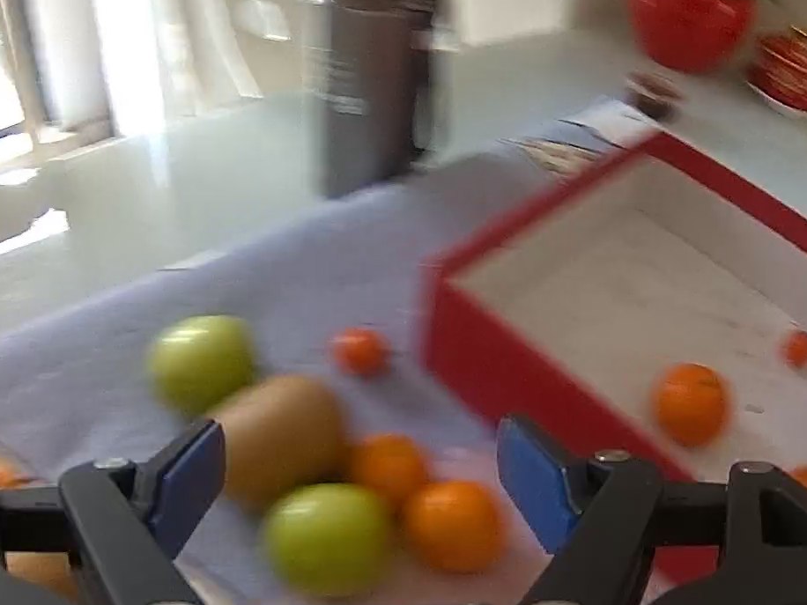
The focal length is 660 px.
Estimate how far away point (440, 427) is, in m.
0.308
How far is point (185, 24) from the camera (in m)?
0.601
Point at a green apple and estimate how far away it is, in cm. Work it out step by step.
Pixel: (200, 360)
Edge pixels: (154, 388), (249, 335)
Size in the image = √((249 − 154)² + (388 − 335)²) = 109 px
Real size ≈ 5.1 cm
Depth = focal length × real size / size in the image = 660 × 5.1 / 109 = 30.9 cm
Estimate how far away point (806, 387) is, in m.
0.323
